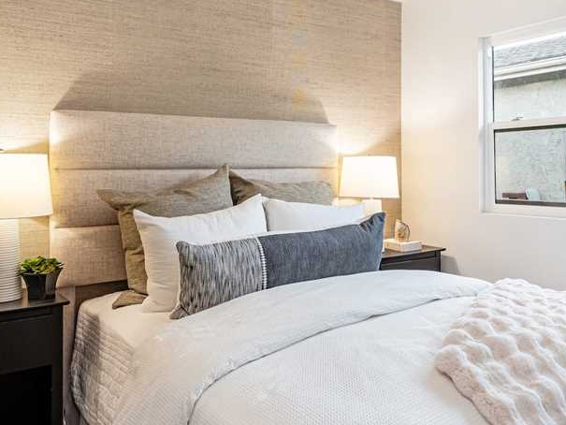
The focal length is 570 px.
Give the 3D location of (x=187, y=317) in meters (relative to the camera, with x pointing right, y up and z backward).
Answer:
(-0.32, -0.35, -2.02)

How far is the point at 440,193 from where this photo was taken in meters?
3.75

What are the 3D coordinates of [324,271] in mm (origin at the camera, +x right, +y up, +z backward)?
(183, -246, -2420)

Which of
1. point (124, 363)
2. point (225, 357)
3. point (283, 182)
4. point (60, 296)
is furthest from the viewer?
point (283, 182)

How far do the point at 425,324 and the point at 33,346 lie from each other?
1.56 m

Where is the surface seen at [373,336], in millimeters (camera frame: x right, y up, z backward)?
(281, -371, -1735)

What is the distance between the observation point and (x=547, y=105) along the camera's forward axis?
10.5 ft

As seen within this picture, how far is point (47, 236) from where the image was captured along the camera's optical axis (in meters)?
2.83

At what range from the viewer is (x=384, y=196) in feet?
11.3

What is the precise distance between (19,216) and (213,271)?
0.84m

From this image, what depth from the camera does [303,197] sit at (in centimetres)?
310

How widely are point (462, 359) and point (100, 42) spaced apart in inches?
91.7

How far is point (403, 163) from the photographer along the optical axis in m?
4.05

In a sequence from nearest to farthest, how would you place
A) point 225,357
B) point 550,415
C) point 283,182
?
point 550,415
point 225,357
point 283,182

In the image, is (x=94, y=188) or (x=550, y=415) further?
(x=94, y=188)

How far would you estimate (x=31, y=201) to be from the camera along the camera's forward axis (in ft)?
7.91

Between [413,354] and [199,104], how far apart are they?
80.6 inches

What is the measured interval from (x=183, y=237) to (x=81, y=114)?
0.85 metres

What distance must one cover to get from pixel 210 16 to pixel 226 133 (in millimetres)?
680

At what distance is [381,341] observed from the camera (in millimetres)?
1694

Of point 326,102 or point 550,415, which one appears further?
point 326,102

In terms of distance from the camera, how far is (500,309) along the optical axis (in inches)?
71.1
